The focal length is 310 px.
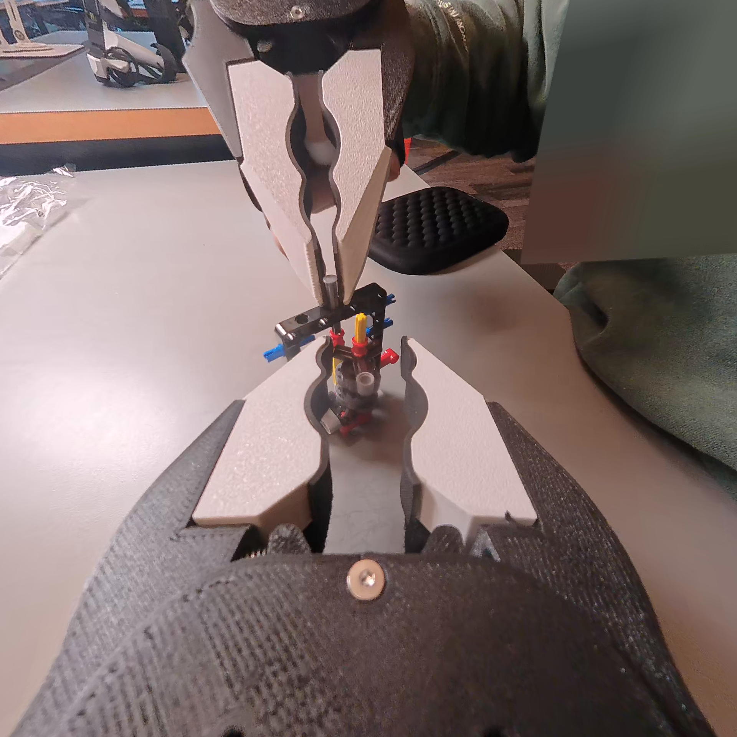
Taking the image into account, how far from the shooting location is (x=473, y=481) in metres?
0.071

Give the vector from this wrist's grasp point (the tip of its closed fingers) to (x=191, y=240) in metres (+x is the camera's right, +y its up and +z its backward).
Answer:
(-0.191, 0.124, -0.182)

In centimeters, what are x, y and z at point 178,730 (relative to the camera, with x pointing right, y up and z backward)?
(-2.3, -4.3, -3.7)

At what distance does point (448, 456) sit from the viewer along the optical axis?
77 mm

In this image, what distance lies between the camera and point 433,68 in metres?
0.227

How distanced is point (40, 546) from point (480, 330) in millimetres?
304

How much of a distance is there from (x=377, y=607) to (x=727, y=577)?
0.712ft

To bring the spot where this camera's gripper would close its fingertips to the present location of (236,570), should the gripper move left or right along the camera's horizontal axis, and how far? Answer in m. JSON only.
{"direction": "left", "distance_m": 0.022}

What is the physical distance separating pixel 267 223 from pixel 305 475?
364 mm

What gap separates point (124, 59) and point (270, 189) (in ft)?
2.181

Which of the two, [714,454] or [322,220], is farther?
[322,220]

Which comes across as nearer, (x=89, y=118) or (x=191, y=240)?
(x=191, y=240)

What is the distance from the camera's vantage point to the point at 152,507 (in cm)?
6.5

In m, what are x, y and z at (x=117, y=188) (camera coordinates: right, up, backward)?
(-0.333, 0.238, -0.410)

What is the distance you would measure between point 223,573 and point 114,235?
422 millimetres

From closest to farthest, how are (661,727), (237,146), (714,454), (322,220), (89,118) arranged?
(661,727)
(237,146)
(714,454)
(322,220)
(89,118)

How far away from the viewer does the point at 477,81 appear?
9.89 inches

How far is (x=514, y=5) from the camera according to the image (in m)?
0.249

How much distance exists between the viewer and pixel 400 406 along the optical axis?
21.0 centimetres

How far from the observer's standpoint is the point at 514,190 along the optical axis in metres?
2.225

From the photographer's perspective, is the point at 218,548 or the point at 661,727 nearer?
the point at 661,727

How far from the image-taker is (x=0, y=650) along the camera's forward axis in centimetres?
12.8

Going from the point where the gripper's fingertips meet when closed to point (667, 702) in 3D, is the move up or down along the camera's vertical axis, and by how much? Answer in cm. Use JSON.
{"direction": "down", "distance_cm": 5.9}

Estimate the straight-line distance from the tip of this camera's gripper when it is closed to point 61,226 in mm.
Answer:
419

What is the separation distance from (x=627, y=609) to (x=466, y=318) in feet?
0.784

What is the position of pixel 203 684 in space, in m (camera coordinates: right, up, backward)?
(-0.021, -0.041, -0.040)

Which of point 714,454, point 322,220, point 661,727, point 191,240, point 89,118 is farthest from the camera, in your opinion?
point 89,118
